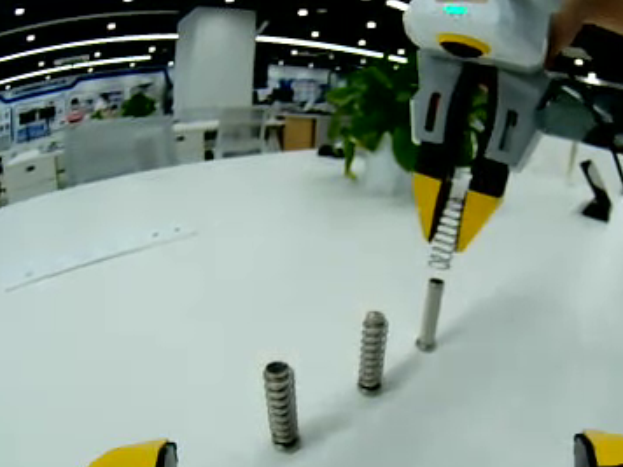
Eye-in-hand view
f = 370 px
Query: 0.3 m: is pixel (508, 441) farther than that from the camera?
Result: no
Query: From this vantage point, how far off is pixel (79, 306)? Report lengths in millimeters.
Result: 328 mm
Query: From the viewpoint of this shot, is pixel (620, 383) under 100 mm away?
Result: no
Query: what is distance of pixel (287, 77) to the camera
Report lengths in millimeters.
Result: 5821 mm
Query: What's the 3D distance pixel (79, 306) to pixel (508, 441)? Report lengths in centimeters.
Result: 39.6 cm
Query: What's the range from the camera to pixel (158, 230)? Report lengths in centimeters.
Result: 53.4 cm
